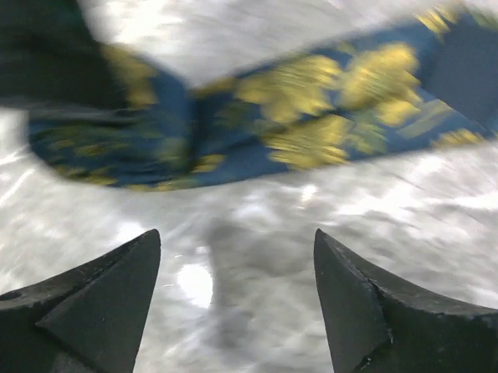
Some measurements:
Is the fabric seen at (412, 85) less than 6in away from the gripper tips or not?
Yes.

